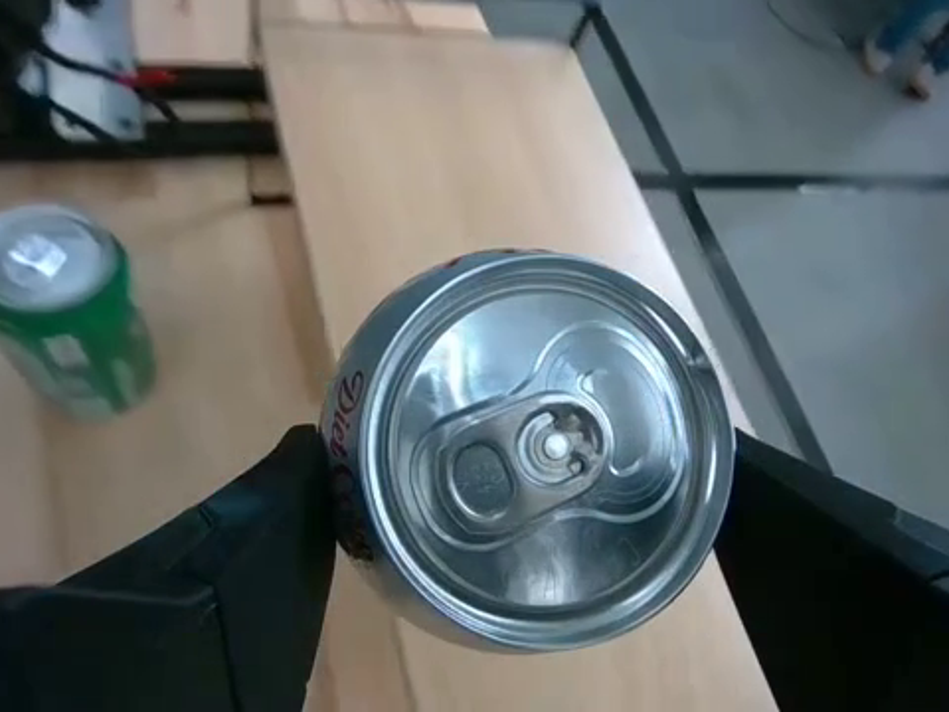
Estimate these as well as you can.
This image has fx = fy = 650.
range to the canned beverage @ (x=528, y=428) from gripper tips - 22 mm
